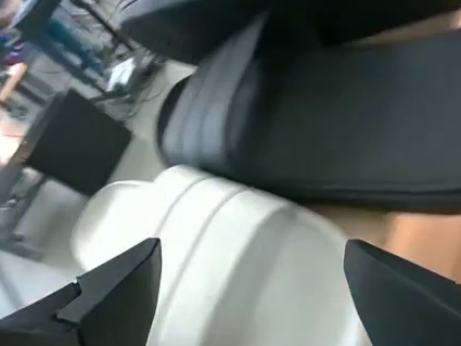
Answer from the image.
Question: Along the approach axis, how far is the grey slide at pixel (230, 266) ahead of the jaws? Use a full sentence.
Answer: The fingertips would draw level with the grey slide at pixel (230, 266) after a forward move of 29 mm.

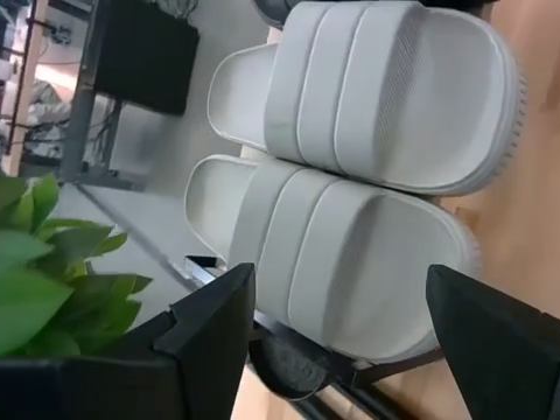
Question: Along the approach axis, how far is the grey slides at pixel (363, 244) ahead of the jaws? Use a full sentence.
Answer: The fingertips would draw level with the grey slides at pixel (363, 244) after a forward move of 76 mm.

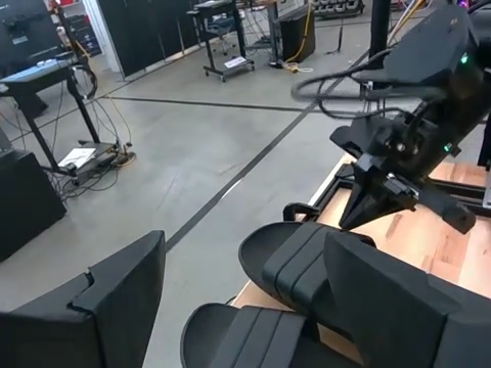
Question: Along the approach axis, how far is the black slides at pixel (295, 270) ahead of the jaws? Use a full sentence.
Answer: The fingertips would draw level with the black slides at pixel (295, 270) after a forward move of 215 mm.

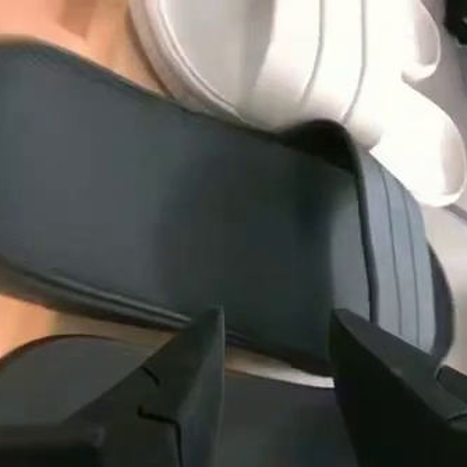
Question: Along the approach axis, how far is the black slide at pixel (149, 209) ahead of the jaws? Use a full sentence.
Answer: The fingertips would draw level with the black slide at pixel (149, 209) after a forward move of 61 mm.

